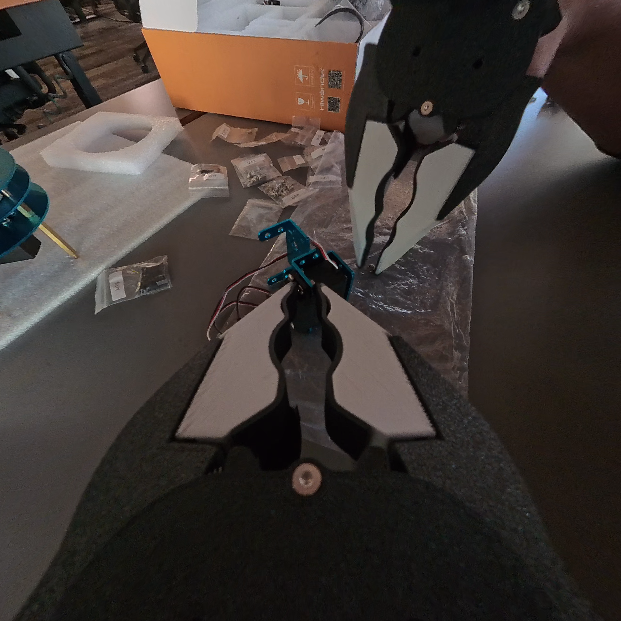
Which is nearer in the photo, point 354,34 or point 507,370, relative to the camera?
point 507,370

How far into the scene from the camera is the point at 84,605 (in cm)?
3.7

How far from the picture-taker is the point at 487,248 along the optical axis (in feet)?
0.779

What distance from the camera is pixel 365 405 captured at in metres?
0.071

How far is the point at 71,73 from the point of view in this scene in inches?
39.76

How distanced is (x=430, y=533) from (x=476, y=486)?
0.017 meters

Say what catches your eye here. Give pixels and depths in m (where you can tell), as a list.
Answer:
- clear plastic bag [420,301]
- foam sheet [84,218]: 0.264 m
- screw [256,173]: 0.300 m
- blue metal bracket [295,242]: 0.183 m
- black servo [328,269]: 0.166 m

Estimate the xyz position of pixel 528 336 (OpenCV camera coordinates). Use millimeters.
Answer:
(160, 19, 191)

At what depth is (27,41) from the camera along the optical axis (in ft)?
2.375

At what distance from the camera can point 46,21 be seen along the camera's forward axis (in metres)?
0.732

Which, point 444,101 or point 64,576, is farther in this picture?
point 444,101

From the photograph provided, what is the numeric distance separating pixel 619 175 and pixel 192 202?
473 millimetres

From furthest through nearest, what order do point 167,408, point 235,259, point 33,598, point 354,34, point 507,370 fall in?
1. point 354,34
2. point 235,259
3. point 507,370
4. point 167,408
5. point 33,598

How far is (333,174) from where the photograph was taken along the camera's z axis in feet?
0.977

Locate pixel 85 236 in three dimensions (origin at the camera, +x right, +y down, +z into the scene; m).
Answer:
(-0.216, -0.071, 0.250)

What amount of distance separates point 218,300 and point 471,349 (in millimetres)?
196

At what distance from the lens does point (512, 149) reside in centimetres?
32.2

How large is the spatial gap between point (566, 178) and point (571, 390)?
0.257m
